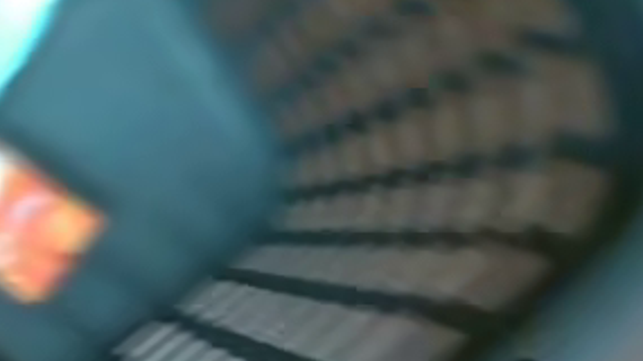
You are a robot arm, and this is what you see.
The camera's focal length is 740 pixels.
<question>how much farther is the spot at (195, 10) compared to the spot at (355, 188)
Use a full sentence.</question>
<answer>The front-to-back separation from the spot at (355, 188) back to the spot at (195, 10) is 5.4 cm.</answer>
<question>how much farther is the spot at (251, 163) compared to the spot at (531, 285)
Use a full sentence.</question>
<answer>The front-to-back separation from the spot at (531, 285) back to the spot at (251, 163) is 20.0 cm.</answer>
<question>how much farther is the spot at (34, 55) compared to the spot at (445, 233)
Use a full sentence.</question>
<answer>The front-to-back separation from the spot at (445, 233) back to the spot at (34, 55) is 11.4 cm.</answer>
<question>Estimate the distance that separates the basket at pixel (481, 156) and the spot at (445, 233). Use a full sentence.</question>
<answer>The estimated distance from the spot at (445, 233) to the basket at pixel (481, 156) is 3.3 cm.</answer>
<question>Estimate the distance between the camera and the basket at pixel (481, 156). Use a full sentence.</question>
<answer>In this image, the depth of the basket at pixel (481, 156) is roughly 27.9 cm.</answer>
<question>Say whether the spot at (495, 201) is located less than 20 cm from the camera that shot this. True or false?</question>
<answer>false</answer>
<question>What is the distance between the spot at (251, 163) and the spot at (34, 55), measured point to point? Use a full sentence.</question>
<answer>The Euclidean distance from the spot at (251, 163) to the spot at (34, 55) measures 13.6 cm.</answer>
